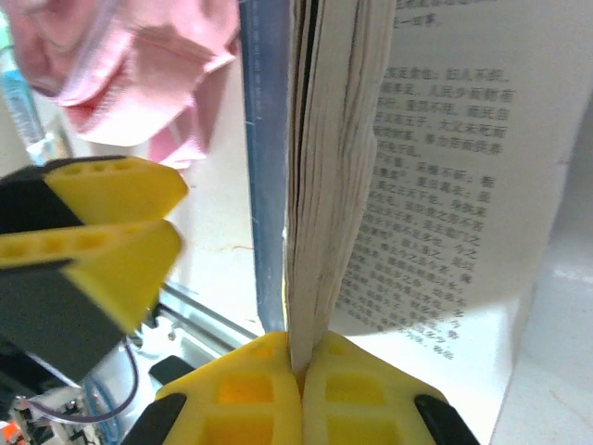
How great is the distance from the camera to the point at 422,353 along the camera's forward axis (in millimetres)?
192

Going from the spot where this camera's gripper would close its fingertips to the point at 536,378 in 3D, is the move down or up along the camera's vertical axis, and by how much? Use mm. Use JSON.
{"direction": "down", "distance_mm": 34}

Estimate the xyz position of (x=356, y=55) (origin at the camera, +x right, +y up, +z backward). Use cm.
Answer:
(1.2, 3.1, -6.8)

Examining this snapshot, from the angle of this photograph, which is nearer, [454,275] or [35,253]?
[35,253]

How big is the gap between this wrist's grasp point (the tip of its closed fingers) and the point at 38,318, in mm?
88

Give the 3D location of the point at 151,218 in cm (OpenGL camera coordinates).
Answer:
(-7.4, 0.2, -18.8)

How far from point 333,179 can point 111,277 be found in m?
0.089

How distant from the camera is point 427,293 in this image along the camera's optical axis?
7.08 inches

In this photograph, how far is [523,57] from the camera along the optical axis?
12.8 cm

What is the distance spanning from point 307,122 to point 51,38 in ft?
1.021

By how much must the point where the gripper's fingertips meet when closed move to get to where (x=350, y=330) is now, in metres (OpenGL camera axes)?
(0.033, -0.032, -0.129)

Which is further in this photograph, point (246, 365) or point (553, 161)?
point (553, 161)

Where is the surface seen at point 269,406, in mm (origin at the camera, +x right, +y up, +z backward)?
(-4, -32, -62)

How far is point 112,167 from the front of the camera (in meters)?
0.179

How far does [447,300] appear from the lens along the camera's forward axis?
6.85 inches

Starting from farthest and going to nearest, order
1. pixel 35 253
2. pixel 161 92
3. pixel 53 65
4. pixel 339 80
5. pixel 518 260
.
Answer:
pixel 53 65
pixel 161 92
pixel 518 260
pixel 35 253
pixel 339 80

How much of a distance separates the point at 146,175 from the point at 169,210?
0.071 feet

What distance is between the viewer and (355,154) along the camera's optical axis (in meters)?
0.074

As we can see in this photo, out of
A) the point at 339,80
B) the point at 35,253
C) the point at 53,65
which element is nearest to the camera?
the point at 339,80

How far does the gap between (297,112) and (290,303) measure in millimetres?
38

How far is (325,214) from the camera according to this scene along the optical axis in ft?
0.242

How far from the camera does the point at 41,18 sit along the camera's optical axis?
0.279 m

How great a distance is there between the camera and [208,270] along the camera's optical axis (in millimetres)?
320

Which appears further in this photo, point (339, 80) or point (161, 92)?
point (161, 92)

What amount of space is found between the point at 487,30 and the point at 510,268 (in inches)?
3.68

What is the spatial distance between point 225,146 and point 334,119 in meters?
0.197

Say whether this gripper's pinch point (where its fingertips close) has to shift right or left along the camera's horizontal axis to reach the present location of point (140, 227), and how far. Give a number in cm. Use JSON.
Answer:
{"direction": "left", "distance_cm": 5.8}
